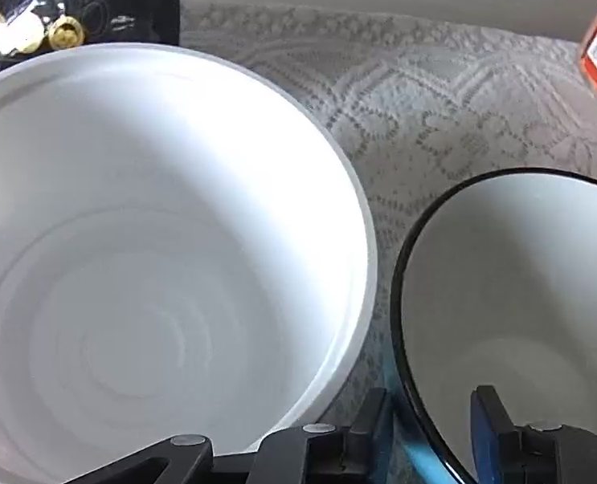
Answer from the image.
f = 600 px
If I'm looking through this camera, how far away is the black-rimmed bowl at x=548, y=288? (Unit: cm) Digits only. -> 20.1
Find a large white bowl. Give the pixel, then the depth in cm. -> x=122, y=256, 24.2 cm
